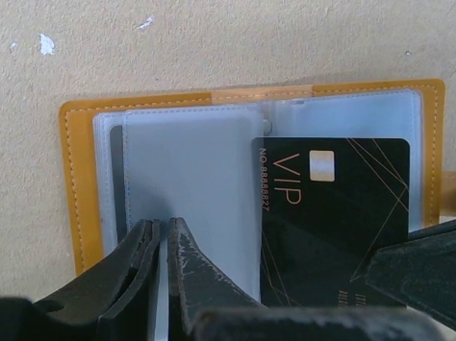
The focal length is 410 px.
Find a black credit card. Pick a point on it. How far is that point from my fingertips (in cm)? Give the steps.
Where the fingertips would meet: pixel (162, 228), depth: about 14.8 cm
Black credit card: pixel (335, 181), depth: about 14.1 cm
Forward = object depth - fingertip depth = 14.1 - 14.8 = -0.7 cm
Right of the fingertips: about 5.9 cm
Down from the fingertips: about -1.7 cm
Straight-line distance = sqrt(forward^2 + right^2 + down^2) = sqrt((-0.7)^2 + 5.9^2 + (-1.7)^2) = 6.2 cm
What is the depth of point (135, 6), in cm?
15.2
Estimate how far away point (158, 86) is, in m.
0.158
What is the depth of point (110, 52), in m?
0.152
